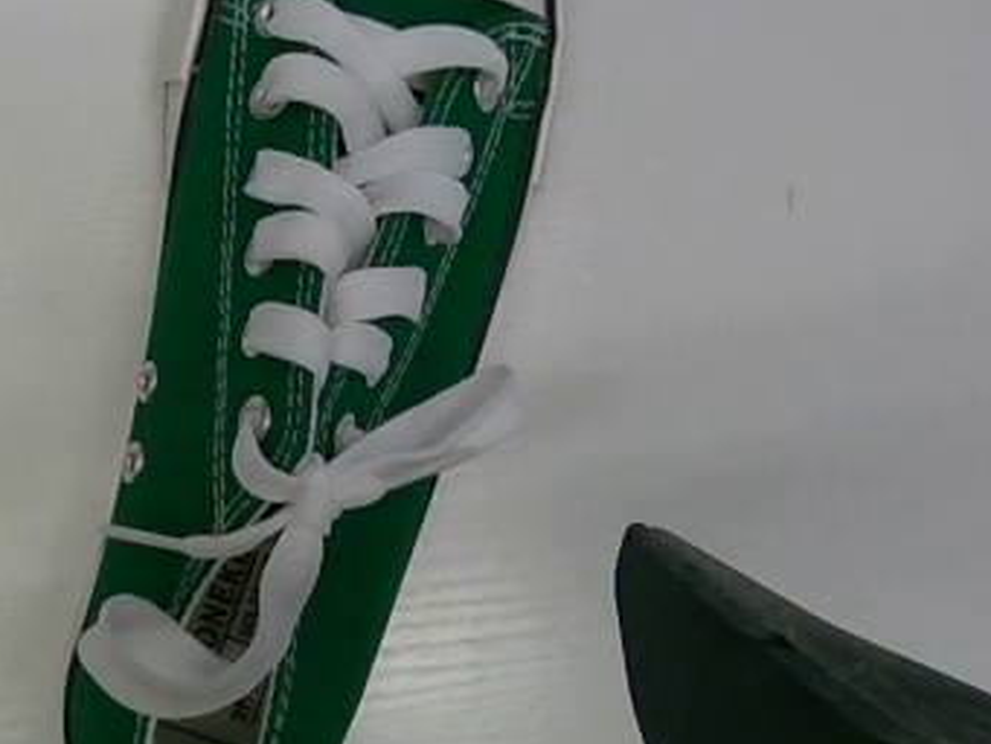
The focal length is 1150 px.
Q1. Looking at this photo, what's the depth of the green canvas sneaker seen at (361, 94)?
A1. 23.1 centimeters

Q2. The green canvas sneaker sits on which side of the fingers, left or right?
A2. right

